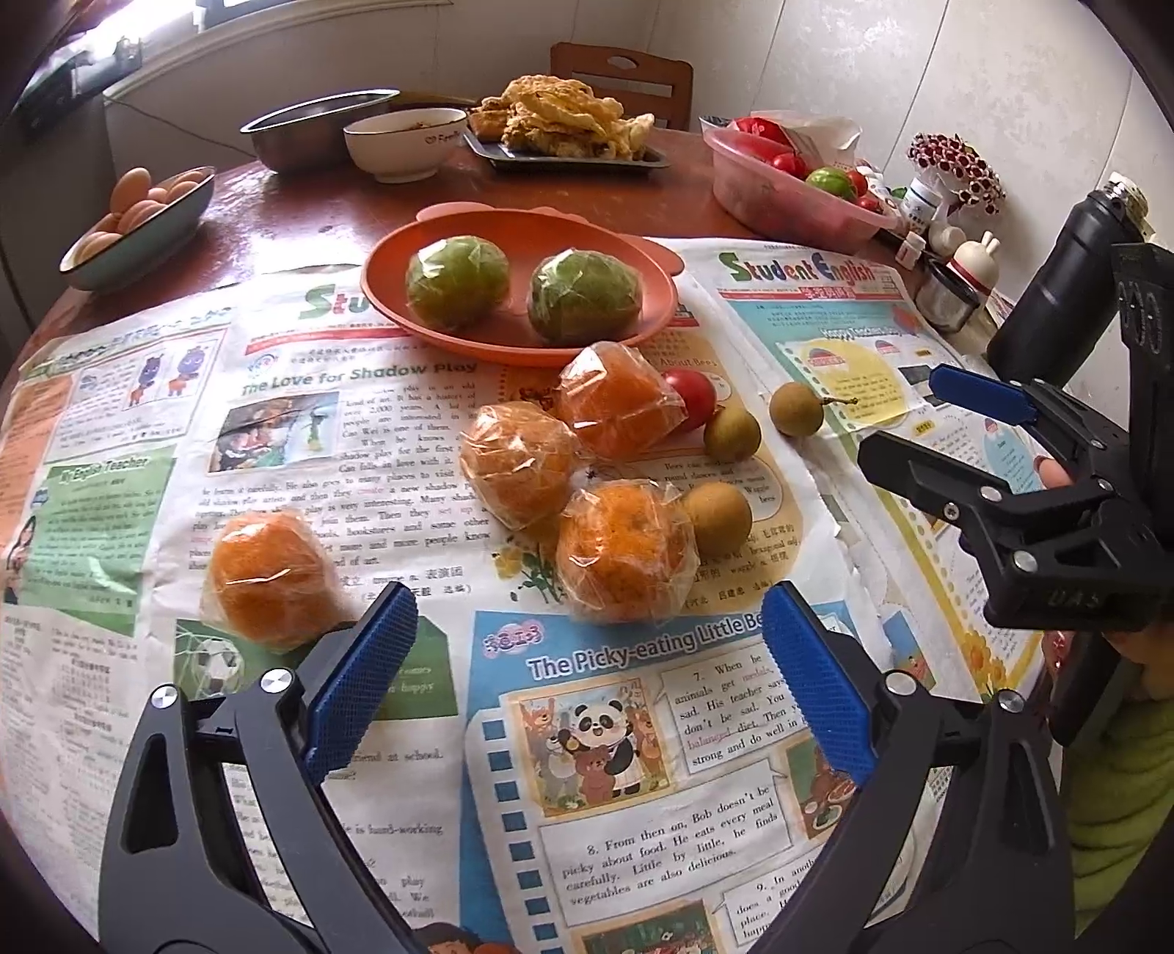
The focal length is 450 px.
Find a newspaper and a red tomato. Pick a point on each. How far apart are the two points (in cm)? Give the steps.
Newspaper: pixel (666, 833), depth ≈ 9.9 cm
Red tomato: pixel (695, 389), depth ≈ 17.4 cm
Difference across the image ≈ 13.9 cm
Depth difference = 17.4 - 9.9 = 7.5 cm
Distance = √(difference across the image² + depth difference²) = √(13.9² + 7.5²) = 15.8 cm
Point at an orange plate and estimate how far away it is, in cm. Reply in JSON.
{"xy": [527, 236], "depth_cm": 24.5}
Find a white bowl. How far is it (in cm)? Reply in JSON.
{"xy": [389, 147], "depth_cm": 27.6}
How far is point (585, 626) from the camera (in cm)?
13.6
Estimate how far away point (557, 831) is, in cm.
9.7
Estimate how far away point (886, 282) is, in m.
0.338
